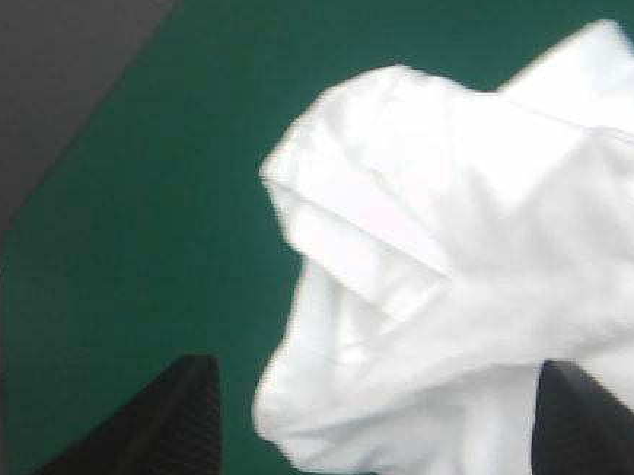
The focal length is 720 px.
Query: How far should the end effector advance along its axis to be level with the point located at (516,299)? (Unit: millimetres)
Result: 76
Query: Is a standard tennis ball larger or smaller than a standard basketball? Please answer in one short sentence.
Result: A standard tennis ball is smaller than a standard basketball.
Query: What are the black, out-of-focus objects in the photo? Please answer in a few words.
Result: The fingers of the gripper
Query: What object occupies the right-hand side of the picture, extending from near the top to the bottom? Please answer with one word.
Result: Cloth
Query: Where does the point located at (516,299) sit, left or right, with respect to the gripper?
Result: right
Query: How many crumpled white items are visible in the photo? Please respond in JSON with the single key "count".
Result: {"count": 1}
